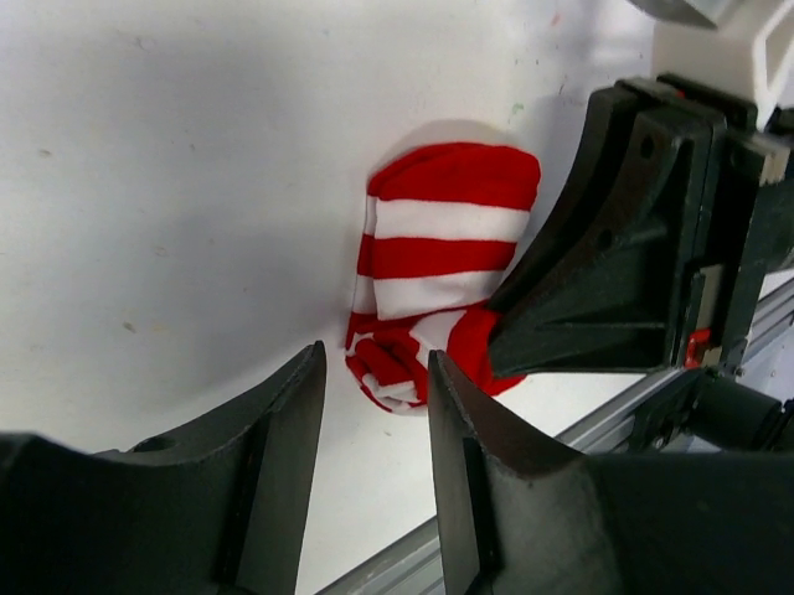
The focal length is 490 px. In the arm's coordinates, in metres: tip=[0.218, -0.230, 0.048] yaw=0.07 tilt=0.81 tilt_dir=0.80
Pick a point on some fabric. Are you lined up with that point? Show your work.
Fabric: pixel (448, 207)
Going straight down, the gripper lands at: (310, 315)
Error right in the image ~ 0.060 m
Error up in the image ~ 0.035 m
Image right, in the arm's axes = (cos(yaw), sin(yaw)) = (cos(0.07), sin(0.07)) = (0.998, 0.070)
Image up, in the arm's axes = (-sin(yaw), cos(yaw)) = (-0.070, 0.998)
Move = error right * image right + error up * image up = 0.060 * (0.998, 0.070) + 0.035 * (-0.070, 0.998) = (0.057, 0.039) m
New position = tip + move = (0.218, -0.230) + (0.057, 0.039) = (0.275, -0.191) m
Length of the move = sqrt(0.057**2 + 0.039**2) = 0.069 m
Lined up (within 0.02 m)? 0.069 >= 0.02, so no
